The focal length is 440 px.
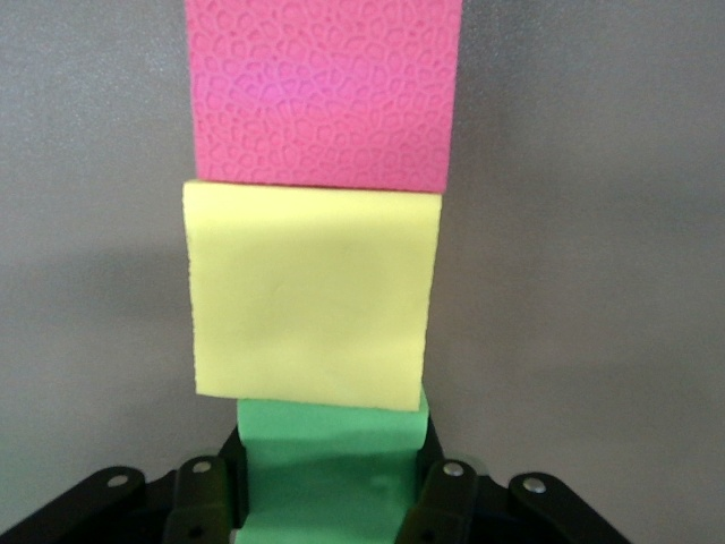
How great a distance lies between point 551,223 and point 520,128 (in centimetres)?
3.6

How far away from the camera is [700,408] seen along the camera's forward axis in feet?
0.59

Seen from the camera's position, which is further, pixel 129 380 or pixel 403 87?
pixel 129 380

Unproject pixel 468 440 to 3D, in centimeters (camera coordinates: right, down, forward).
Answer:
(4.4, 7.1, 19.0)

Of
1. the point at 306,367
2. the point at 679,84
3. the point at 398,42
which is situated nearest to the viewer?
the point at 398,42

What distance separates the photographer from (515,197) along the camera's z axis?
15.8cm

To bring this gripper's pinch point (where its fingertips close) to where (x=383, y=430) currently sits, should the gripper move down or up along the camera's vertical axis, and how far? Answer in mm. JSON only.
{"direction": "up", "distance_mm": 21}

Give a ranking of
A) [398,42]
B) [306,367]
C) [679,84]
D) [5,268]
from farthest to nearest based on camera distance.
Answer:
[5,268], [679,84], [306,367], [398,42]

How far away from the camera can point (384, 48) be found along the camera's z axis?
0.09m

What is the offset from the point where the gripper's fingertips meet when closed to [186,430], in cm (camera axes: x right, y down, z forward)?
(-7.0, 0.7, 3.2)

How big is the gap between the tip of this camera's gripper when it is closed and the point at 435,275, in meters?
0.07

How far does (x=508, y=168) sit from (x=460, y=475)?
10.3 centimetres

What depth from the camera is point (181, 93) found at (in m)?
0.15

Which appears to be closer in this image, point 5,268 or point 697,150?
point 697,150

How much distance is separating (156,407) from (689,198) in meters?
0.23

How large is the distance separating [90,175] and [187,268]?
0.05 m

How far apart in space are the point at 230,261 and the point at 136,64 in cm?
9.9

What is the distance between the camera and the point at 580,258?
6.44 inches

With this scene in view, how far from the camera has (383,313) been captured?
104 millimetres

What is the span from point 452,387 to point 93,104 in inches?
6.83

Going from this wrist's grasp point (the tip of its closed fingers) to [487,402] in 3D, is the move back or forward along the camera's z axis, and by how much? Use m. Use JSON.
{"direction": "forward", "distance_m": 0.019}

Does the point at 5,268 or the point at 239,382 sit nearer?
the point at 239,382

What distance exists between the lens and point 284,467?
12.1cm

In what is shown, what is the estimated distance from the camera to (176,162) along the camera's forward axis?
161 mm

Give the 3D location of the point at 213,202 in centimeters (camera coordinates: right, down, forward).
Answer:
(-3.4, -1.7, 9.7)

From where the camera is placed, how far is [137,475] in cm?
11.0

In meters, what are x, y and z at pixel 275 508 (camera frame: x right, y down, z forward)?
(-0.025, 0.065, 0.123)
